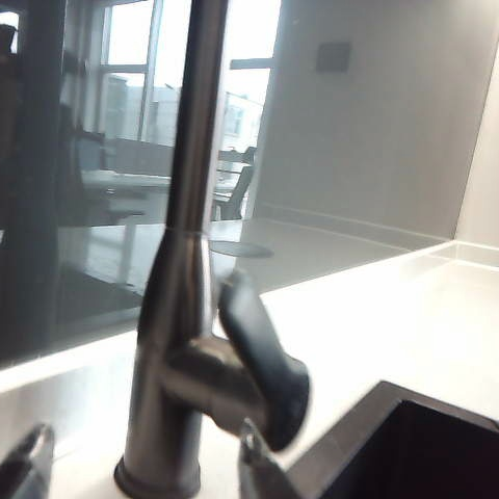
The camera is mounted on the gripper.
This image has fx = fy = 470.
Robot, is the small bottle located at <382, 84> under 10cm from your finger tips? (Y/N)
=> no small bottle in this image
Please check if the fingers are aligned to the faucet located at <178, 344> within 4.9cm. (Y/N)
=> N
